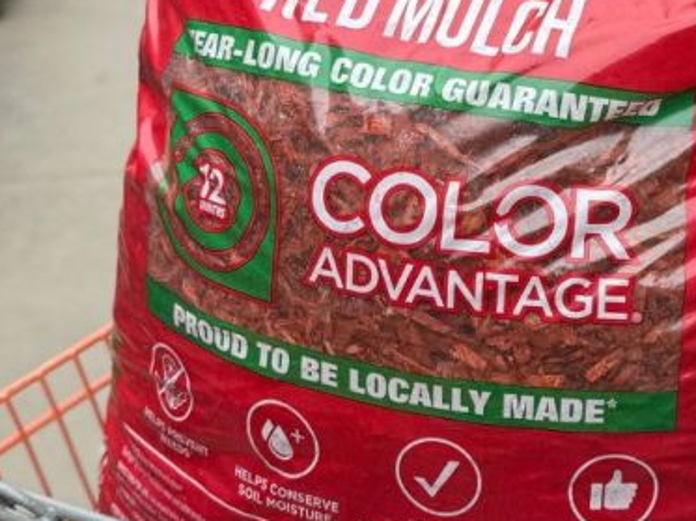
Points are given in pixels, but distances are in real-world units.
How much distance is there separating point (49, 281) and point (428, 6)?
7.19 feet

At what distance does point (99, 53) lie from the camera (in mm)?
4083

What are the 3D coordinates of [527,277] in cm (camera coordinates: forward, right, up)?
(87, 11, -1)

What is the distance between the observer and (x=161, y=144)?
102cm

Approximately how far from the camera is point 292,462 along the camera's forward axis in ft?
3.16

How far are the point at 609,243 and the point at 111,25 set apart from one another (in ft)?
11.7

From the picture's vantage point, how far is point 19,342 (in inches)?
110

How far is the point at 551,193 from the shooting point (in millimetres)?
866

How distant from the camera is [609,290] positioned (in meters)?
0.87

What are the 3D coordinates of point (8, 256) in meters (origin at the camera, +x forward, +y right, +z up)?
(3.09, -0.68, 0.01)

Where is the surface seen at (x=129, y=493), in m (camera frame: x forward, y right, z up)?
(1.10, -0.15, -0.17)

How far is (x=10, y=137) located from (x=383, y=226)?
9.46ft

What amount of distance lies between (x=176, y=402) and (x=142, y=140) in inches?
7.1

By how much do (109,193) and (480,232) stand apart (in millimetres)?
2520

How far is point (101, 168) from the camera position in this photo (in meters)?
3.42

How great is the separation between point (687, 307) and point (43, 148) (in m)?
2.86

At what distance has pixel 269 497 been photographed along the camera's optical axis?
982mm

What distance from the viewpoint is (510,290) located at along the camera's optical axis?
0.87 metres
